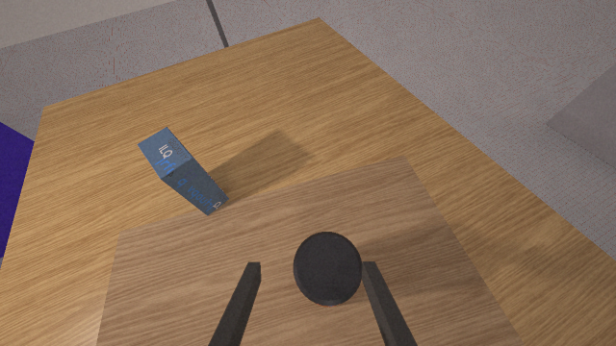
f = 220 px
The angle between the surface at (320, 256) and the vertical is 90°.
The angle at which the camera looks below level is 58°.
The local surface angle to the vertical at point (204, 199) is 0°.
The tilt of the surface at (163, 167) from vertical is 90°.
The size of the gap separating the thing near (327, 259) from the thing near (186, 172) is 17.9 centimeters.
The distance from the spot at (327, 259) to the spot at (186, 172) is 21.4 centimeters.
